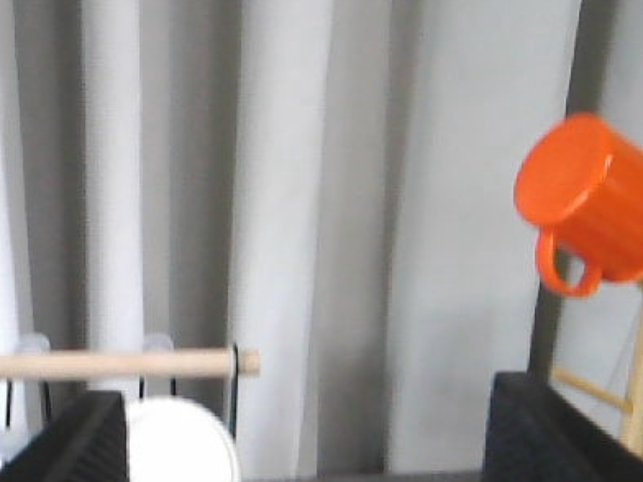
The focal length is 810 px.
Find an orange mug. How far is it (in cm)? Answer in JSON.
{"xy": [609, 205], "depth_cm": 40.6}
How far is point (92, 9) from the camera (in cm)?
50.1
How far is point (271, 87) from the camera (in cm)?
52.7
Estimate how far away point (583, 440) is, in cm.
9.1
